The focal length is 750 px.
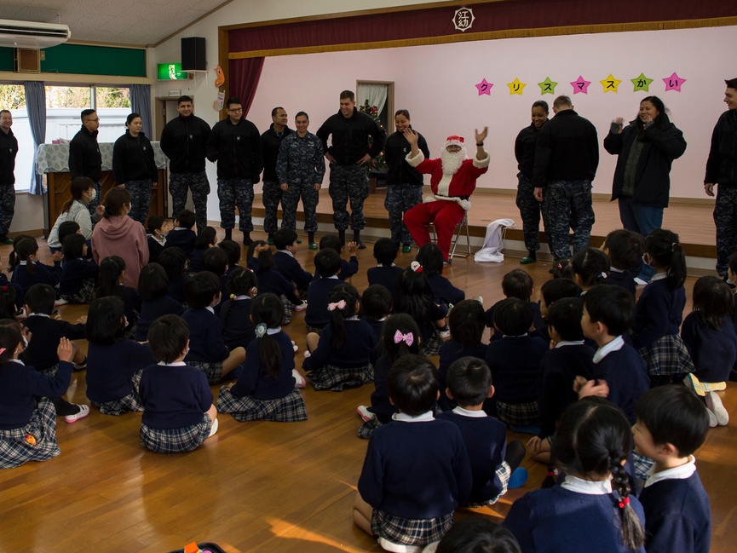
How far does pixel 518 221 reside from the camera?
27.9 ft

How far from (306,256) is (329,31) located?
2.66m

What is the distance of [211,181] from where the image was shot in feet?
33.0

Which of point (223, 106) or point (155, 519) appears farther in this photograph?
point (223, 106)

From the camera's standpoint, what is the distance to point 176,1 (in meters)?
9.05

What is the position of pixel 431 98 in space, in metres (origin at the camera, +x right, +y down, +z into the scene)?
(1.01, -2.84, 12.00)

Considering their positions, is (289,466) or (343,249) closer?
(289,466)

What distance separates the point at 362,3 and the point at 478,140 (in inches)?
92.9

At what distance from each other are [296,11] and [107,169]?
3.04 meters

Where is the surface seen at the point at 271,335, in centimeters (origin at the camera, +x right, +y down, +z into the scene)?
(-46, 28, 360)

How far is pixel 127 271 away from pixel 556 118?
3828 millimetres

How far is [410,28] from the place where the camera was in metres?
7.80

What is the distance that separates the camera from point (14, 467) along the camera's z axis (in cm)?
315

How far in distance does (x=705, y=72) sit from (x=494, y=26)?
387 centimetres

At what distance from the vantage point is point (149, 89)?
10.5 m

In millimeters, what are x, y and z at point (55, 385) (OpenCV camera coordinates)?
(-1311, 457, 3159)

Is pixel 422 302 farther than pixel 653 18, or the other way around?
pixel 653 18

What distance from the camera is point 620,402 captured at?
9.16ft

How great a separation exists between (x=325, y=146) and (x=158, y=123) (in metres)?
3.56

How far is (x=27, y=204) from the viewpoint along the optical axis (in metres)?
9.14

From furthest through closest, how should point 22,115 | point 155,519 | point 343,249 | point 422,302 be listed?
point 22,115, point 343,249, point 422,302, point 155,519

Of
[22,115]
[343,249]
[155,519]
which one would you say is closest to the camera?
[155,519]

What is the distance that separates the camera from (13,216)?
8.78m
